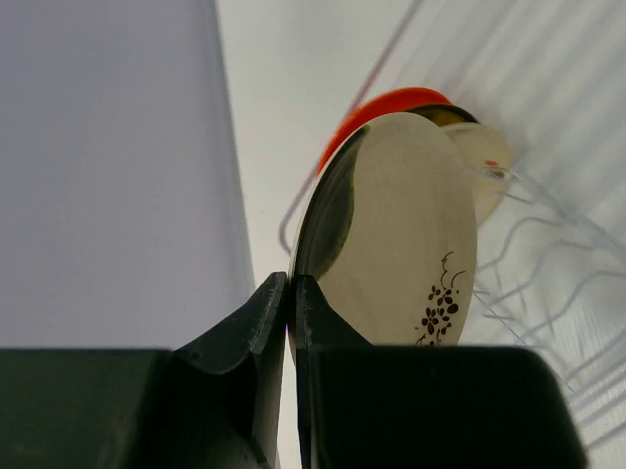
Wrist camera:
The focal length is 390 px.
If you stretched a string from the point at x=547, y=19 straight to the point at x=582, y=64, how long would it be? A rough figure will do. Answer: 5 centimetres
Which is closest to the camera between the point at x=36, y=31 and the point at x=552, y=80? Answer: the point at x=552, y=80
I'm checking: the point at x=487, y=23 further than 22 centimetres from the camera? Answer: yes
